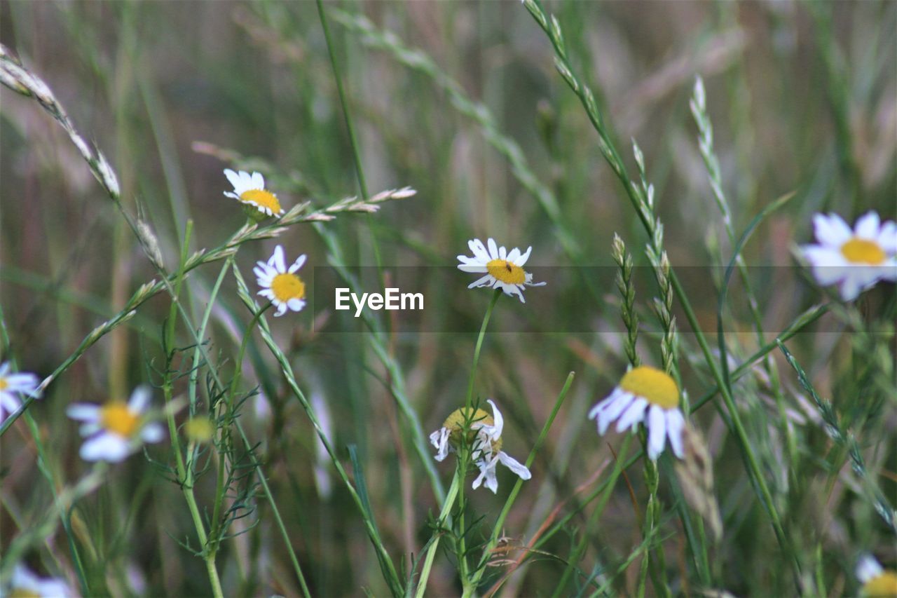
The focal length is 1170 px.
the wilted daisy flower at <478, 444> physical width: 2.2 centimetres
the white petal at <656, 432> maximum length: 1.0 centimetres
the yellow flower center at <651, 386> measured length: 1.1 centimetres
